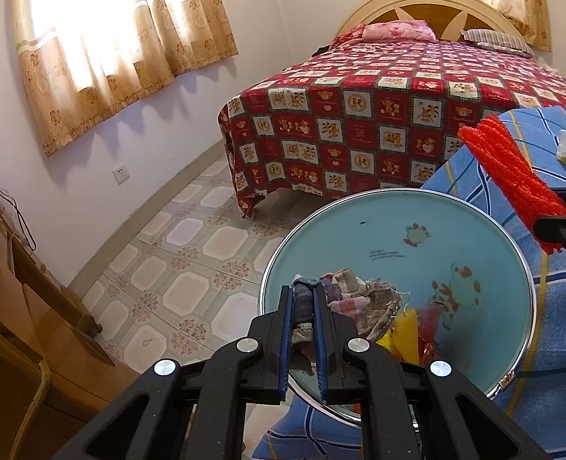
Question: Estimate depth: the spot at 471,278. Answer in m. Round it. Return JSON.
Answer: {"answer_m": 0.23}

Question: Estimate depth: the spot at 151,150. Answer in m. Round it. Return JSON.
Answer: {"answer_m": 1.45}

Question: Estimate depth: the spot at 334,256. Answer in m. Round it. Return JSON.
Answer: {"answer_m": 0.29}

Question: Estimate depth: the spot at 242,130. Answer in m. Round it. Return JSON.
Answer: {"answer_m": 0.94}

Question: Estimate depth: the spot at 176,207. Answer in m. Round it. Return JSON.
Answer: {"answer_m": 1.55}

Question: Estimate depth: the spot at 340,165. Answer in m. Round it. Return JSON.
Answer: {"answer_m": 0.85}

